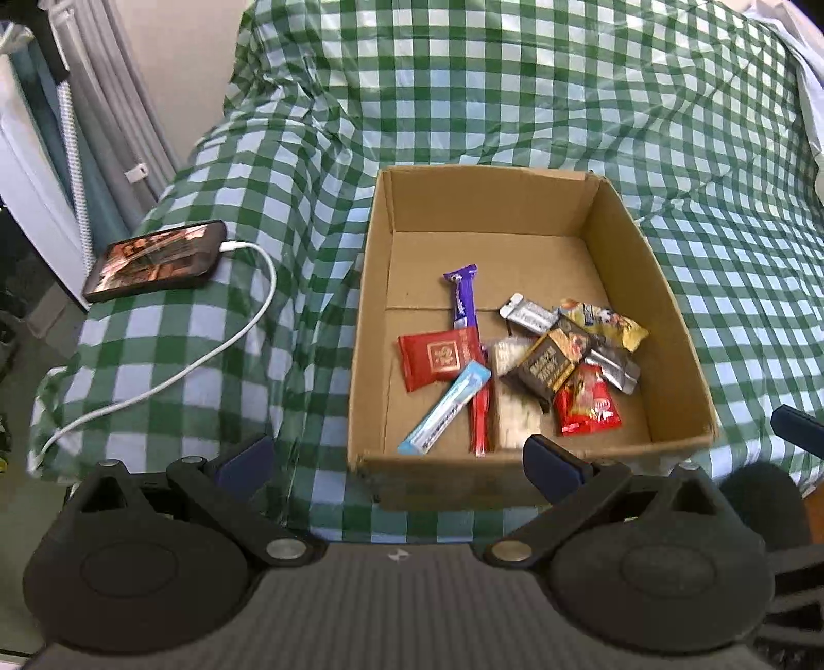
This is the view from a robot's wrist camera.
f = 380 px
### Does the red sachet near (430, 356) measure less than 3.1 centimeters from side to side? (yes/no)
No.

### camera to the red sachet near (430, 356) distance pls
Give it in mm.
Approximately 363 millimeters.

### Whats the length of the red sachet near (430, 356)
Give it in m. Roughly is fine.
Approximately 0.08 meters.

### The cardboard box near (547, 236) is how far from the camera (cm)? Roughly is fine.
Approximately 48 centimeters.

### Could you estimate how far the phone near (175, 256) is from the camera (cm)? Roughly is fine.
Approximately 30 centimeters.

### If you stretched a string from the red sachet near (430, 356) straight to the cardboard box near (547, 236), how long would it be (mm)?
Approximately 260 millimeters.

